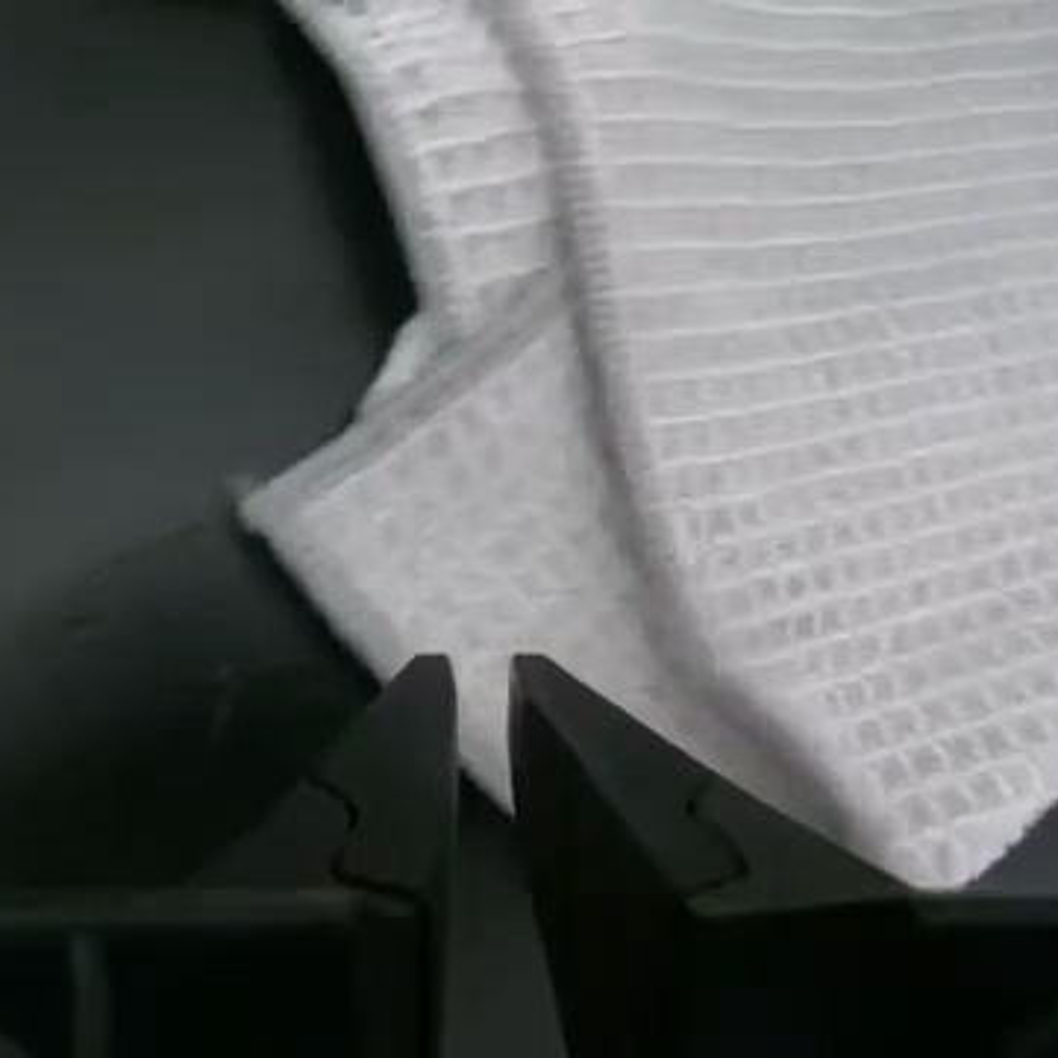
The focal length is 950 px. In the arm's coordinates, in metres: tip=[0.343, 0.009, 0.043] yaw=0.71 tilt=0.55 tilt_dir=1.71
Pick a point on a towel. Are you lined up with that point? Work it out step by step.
Towel: pixel (856, 456)
Going straight down, the gripper lands at: (362, 684)
Gap right in the image ≈ 0.084 m
Gap up in the image ≈ 0.040 m
Image right, in the arm's axes = (cos(yaw), sin(yaw)) = (cos(0.71), sin(0.71)) = (0.758, 0.652)
Image up, in the arm's axes = (-sin(yaw), cos(yaw)) = (-0.652, 0.758)
Move = gap right × image right + gap up × image up = 0.084 × (0.758, 0.652) + 0.040 × (-0.652, 0.758) = (0.038, 0.085) m
Target = tip + move = (0.343, 0.009) + (0.038, 0.085) = (0.381, 0.094) m
Distance to move = √(0.038² + 0.085²) = 0.093 m
Lined up (within 0.02 m)? 0.093 ≥ 0.02, so no
